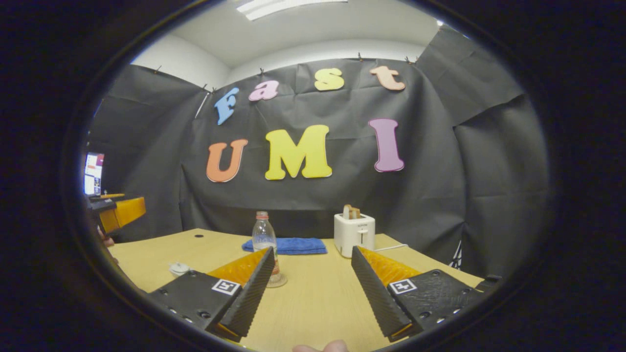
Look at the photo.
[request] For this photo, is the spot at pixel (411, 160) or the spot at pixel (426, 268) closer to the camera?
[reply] spot at pixel (426, 268)
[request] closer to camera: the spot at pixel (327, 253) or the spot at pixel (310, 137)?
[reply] spot at pixel (327, 253)
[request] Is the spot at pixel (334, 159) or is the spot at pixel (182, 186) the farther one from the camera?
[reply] spot at pixel (182, 186)
